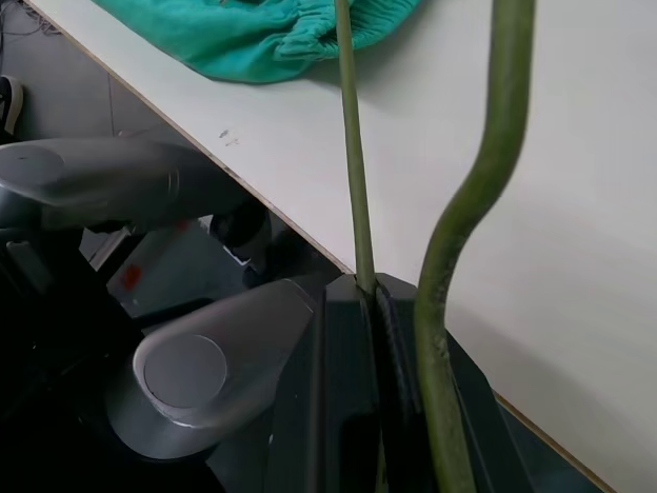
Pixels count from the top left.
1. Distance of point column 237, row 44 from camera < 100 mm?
no
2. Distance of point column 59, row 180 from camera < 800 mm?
yes
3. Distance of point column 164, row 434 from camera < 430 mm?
yes
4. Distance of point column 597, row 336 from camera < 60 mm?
no
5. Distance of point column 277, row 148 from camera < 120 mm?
no
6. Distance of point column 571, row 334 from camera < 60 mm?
no
